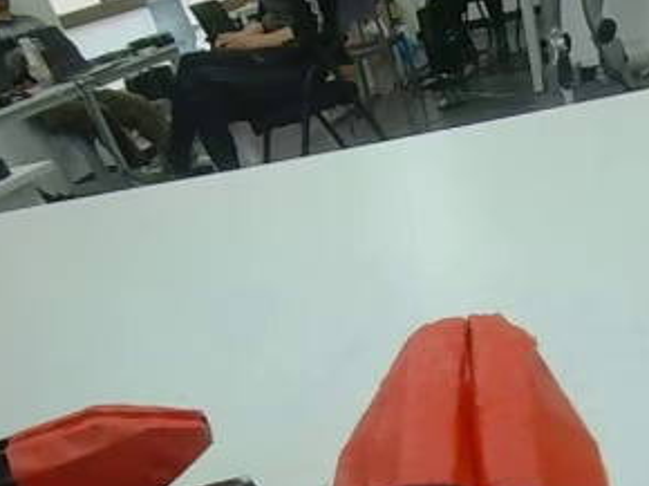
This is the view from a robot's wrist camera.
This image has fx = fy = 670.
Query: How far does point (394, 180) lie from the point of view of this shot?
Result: 18.7 inches
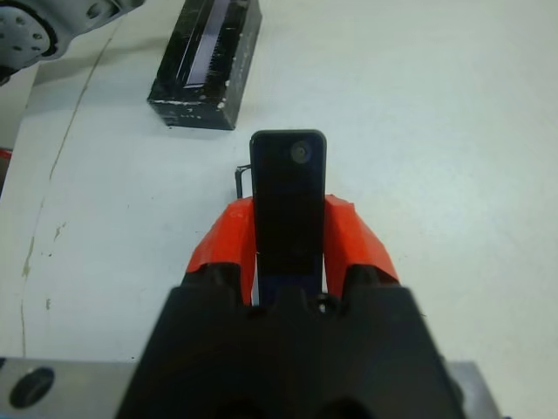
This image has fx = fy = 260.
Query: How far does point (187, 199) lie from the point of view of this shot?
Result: 6.8 inches
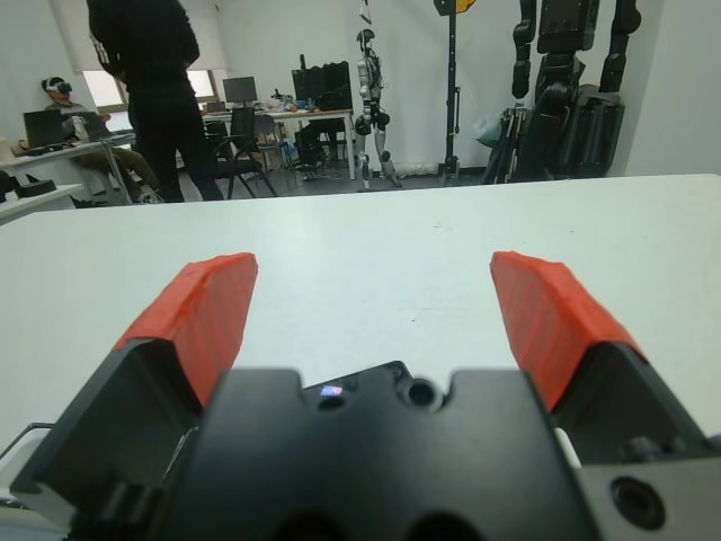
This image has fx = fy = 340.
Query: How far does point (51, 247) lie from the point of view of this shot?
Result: 21.5 inches
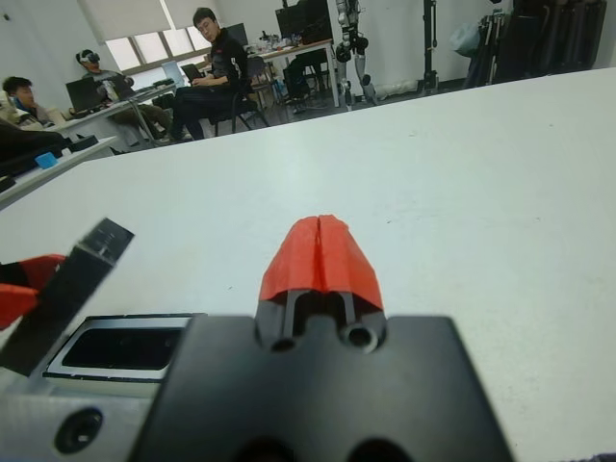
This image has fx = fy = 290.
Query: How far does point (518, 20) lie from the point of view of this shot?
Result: 66.5 inches
